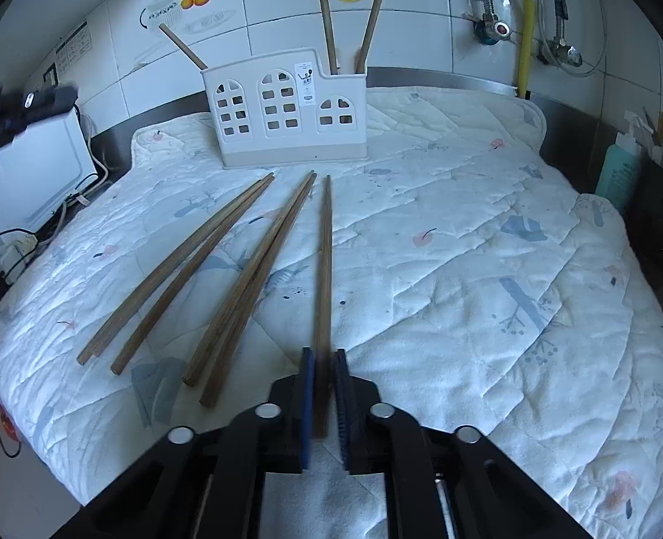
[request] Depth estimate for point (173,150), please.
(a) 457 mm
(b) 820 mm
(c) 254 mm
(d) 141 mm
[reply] a
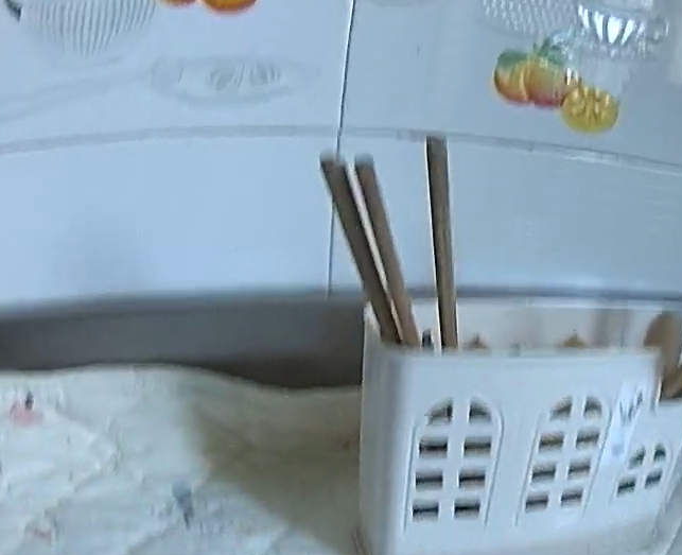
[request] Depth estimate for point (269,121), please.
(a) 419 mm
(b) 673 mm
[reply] a
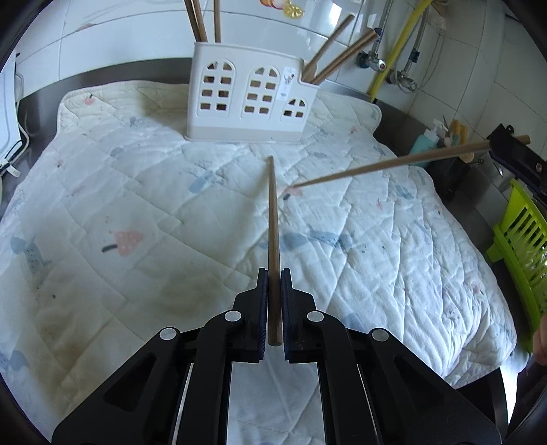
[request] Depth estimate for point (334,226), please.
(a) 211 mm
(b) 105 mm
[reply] a
